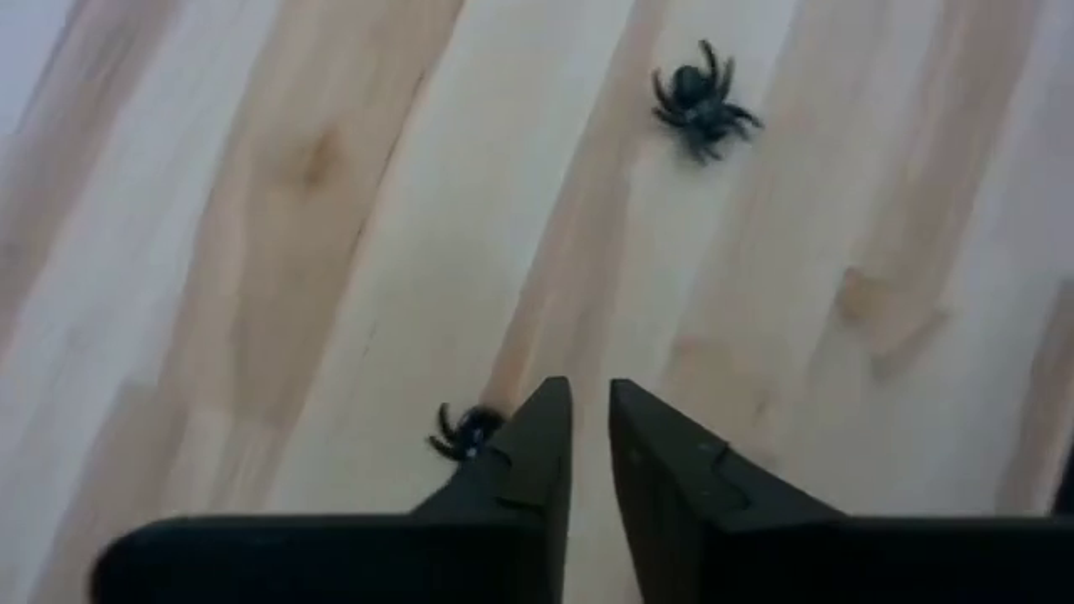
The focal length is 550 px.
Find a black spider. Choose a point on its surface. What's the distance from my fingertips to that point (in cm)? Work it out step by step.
Where the fingertips would meet: pixel (592, 401), depth ≈ 11.0 cm
Black spider: pixel (464, 437), depth ≈ 14.8 cm
Forward = object depth - fingertip depth = 14.8 - 11.0 = 3.8 cm
Right of the fingertips ≈ -3.1 cm
Down from the fingertips ≈ 1.6 cm
Straight-line distance = √(forward² + right² + down²) = √(3.8² + (-3.1)² + 1.6²) = 5.2 cm
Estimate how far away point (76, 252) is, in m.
0.13
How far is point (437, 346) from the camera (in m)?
0.15
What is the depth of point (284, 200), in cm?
14.1
